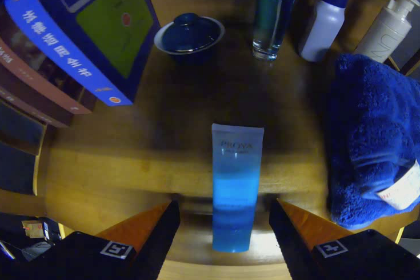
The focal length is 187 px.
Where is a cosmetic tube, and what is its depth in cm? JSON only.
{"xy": [235, 185], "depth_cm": 14.3}
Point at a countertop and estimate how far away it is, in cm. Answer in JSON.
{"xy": [112, 171], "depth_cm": 16.9}
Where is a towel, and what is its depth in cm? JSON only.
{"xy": [384, 136], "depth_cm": 9.4}
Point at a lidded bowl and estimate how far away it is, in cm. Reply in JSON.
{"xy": [189, 36], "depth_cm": 16.1}
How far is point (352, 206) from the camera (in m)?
0.112
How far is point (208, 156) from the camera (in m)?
0.172
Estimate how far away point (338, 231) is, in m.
0.080
